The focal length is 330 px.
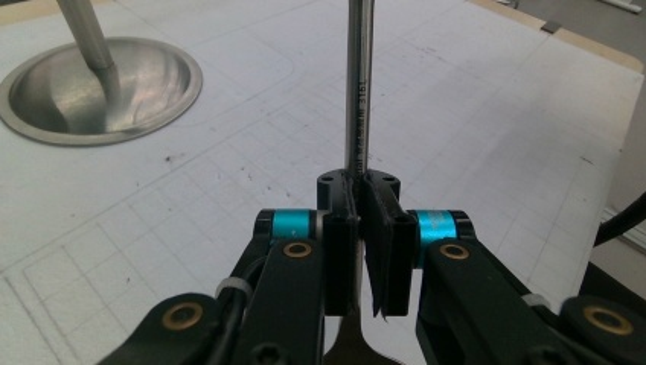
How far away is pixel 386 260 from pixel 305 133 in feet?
0.670

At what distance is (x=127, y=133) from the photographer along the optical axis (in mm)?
243

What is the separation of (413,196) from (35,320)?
22.9 cm

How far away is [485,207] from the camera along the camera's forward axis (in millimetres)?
243

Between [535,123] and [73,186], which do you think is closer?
[73,186]

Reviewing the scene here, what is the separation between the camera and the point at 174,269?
186mm

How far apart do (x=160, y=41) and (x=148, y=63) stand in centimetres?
4.4

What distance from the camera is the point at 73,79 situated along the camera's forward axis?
10.38 inches

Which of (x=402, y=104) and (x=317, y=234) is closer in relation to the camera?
(x=317, y=234)

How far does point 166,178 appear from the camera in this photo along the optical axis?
8.86 inches

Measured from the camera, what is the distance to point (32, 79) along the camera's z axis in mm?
261

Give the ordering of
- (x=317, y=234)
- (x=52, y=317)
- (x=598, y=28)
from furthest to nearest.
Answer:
(x=598, y=28) > (x=52, y=317) > (x=317, y=234)

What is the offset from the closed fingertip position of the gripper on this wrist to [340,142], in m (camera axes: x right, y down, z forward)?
(0.004, -0.040, 0.154)

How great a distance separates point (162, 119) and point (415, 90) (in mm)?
232

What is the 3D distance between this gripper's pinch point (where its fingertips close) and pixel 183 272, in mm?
122

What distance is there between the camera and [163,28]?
34.6cm

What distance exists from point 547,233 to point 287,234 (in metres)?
0.230

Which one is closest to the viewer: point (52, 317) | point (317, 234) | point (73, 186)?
point (317, 234)

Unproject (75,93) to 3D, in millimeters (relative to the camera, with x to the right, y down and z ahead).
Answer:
(-193, -70, 256)

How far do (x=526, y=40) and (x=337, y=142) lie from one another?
0.349 meters

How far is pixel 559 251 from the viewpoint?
0.740ft

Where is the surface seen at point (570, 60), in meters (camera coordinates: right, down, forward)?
(0.314, -0.156, 0.416)

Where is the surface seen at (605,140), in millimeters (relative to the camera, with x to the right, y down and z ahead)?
(271, -40, 315)

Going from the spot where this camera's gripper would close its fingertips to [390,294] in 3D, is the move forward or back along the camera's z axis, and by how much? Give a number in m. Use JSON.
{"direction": "back", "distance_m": 0.037}

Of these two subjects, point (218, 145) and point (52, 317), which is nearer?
point (52, 317)

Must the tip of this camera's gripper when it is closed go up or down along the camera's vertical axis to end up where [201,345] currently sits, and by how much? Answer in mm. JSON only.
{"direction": "down", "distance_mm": 17}

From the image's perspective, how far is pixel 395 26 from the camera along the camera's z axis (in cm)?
41.4
